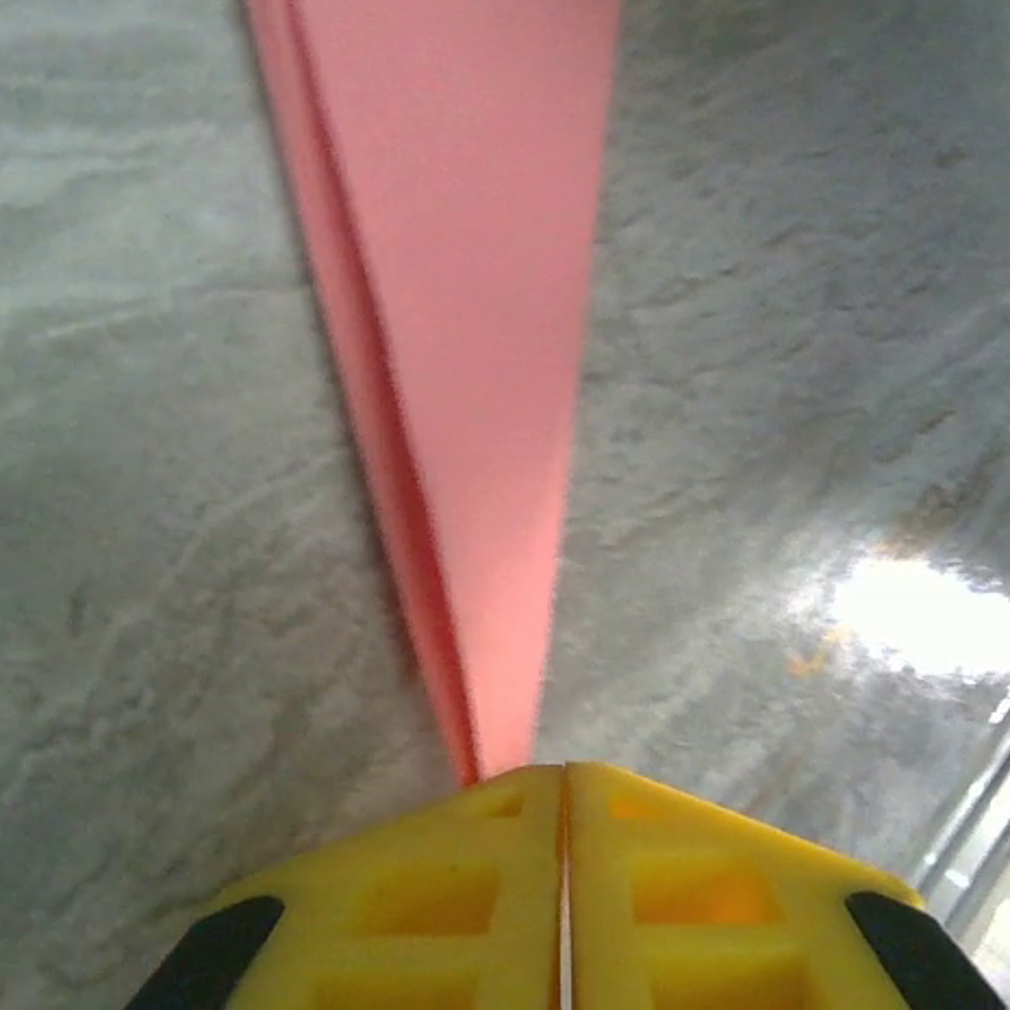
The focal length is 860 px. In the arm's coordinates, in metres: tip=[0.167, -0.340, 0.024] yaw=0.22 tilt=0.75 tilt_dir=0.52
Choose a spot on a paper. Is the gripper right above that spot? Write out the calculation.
Paper: pixel (463, 294)
Spot straight below the gripper: (507, 774)
Offset right in the picture ~ -0.005 m
Offset up in the picture ~ 0.055 m
Picture right, in the arm's axes = (cos(yaw), sin(yaw)) = (cos(0.22), sin(0.22)) = (0.976, 0.218)
Picture up, in the arm's axes = (-sin(yaw), cos(yaw)) = (-0.218, 0.976)
Move = offset right * picture right + offset up * picture up = -0.005 * (0.976, 0.218) + 0.055 * (-0.218, 0.976) = (-0.017, 0.053) m
New position = tip + move = (0.167, -0.340) + (-0.017, 0.053) = (0.150, -0.287) m
Length of the move = sqrt((-0.017)**2 + 0.053**2) = 0.056 m
Lined up (within 0.02 m)? 0.056 >= 0.02, so no
